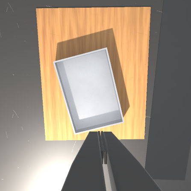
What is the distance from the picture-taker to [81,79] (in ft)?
1.136

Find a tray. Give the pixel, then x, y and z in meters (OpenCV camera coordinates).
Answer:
[89, 91], at (-0.014, -0.010, 0.352)

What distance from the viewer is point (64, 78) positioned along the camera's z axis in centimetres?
34.5

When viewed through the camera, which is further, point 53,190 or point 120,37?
point 53,190

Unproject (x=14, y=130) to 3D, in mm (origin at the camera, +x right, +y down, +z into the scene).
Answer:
(-201, 86, 370)

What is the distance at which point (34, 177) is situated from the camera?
39.6cm

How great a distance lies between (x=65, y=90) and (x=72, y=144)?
13.9cm

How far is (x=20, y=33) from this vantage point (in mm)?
328

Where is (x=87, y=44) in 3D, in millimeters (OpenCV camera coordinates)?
(-19, -114, 335)

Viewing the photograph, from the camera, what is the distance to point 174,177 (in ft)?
4.311

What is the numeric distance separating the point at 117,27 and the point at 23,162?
39.9 centimetres

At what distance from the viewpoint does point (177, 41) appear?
1.101 m

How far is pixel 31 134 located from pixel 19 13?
0.917ft

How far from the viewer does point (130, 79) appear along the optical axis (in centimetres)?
35.2

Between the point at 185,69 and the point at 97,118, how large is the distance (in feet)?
3.456

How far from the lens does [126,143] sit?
384 millimetres
